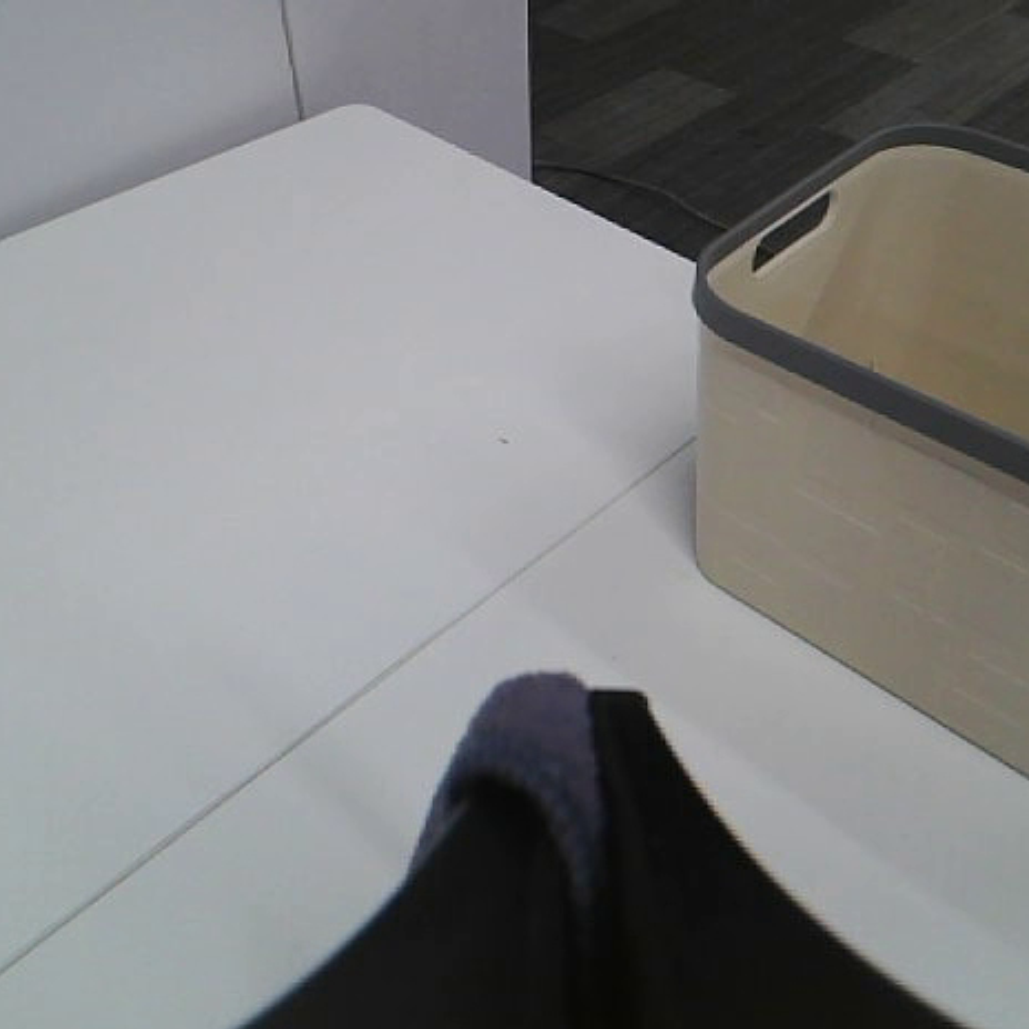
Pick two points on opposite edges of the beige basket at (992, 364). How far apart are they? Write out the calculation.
Actual size ~ 35.3 cm
Opposite edges: (991, 138), (991, 750)
Size in the image = 750 - 138 = 612 px
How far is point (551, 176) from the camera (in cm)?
245.9
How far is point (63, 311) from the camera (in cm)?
88.4
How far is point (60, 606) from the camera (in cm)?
66.3
